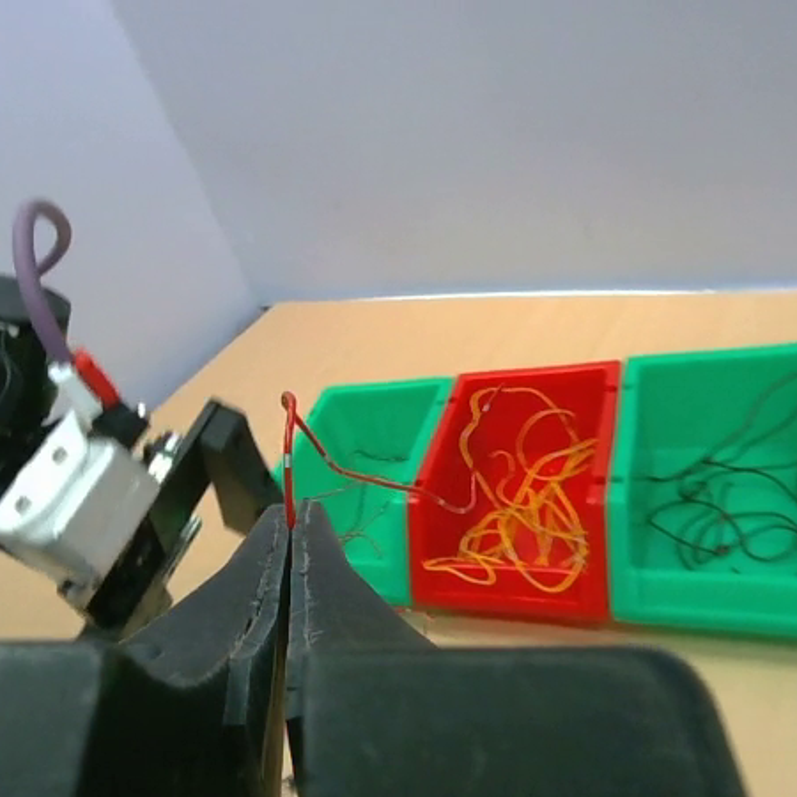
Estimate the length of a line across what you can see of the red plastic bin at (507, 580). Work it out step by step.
Actual span ~ 11.5 cm
Opposite edges: (416, 482), (604, 492)
Span in the image = sqrt((604 - 416)**2 + (492 - 482)**2) = 188 px
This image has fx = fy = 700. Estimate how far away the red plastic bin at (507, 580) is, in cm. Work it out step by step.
Depth = focal length * actual span / span in the image = 700 * 11.5 / 188 = 42.8 cm
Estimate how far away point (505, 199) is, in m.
0.714
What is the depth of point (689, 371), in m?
0.450
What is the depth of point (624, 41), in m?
0.556
